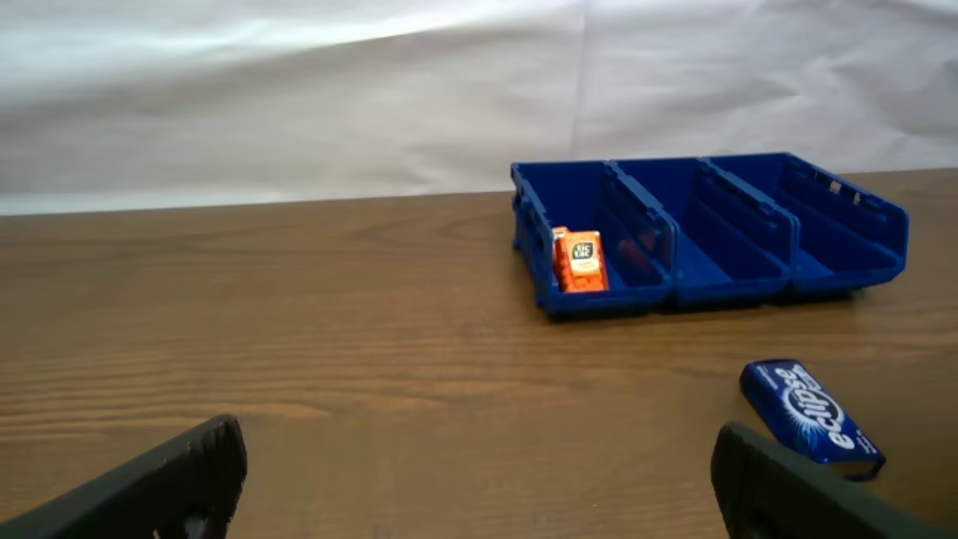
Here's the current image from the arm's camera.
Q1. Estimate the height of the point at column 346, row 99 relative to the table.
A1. 0.120 m

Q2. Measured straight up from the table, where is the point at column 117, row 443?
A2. 0.000 m

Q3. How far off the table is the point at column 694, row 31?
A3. 0.184 m

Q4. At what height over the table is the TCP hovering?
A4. 0.166 m

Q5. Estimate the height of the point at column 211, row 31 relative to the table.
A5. 0.192 m

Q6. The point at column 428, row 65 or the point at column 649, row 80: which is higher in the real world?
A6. The point at column 428, row 65

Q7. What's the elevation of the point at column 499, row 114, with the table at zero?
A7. 0.098 m

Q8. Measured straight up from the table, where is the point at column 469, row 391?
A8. 0.000 m

